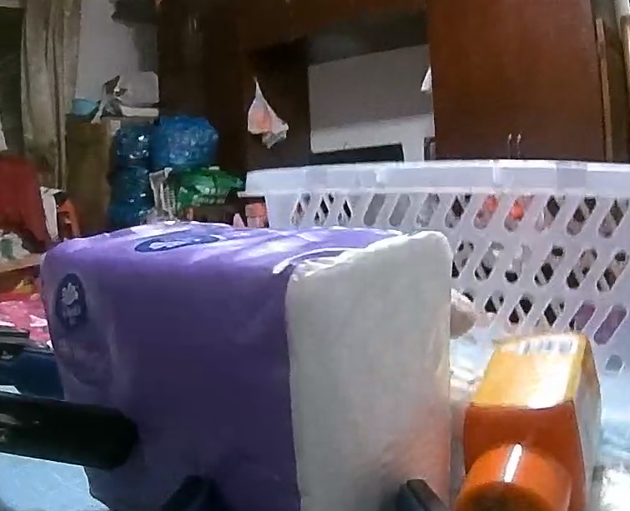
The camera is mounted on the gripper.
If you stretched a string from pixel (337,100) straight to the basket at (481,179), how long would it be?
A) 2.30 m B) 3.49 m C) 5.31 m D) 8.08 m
B)
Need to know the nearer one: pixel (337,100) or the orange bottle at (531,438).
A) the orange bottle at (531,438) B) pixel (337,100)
A)
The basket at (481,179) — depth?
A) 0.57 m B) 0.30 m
B)
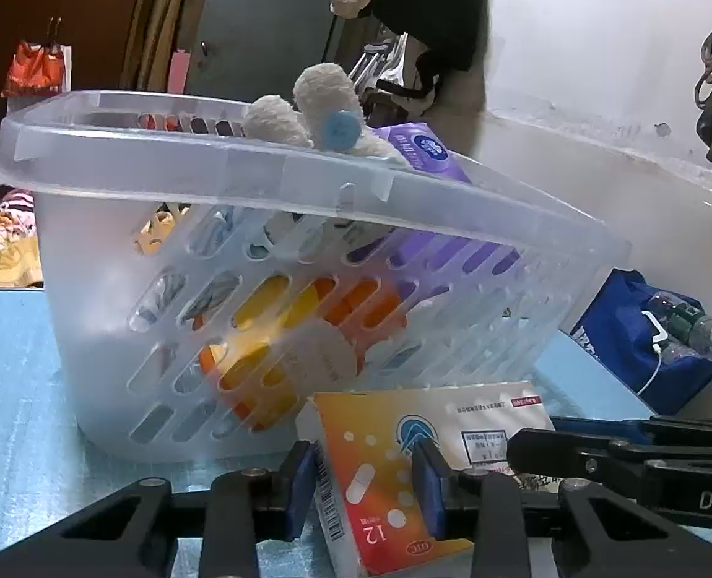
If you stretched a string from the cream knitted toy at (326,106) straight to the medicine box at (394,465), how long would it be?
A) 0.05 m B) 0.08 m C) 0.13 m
C)
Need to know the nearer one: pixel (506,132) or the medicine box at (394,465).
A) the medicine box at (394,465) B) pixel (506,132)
A)
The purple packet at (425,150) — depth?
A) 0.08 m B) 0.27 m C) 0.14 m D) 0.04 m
B)
